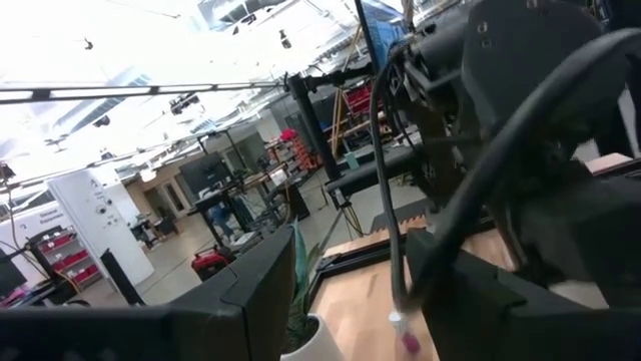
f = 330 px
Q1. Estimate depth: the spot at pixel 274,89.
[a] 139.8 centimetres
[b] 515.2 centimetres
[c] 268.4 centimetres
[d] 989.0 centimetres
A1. b

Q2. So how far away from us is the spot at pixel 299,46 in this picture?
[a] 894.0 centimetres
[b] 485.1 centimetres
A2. b

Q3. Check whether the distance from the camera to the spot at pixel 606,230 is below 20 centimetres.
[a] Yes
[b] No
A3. a

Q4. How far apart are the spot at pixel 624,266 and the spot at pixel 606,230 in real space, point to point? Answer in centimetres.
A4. 1.6 centimetres

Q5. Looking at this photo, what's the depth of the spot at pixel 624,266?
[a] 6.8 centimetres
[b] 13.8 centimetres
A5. b

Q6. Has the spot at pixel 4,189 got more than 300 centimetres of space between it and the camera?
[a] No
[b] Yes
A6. b

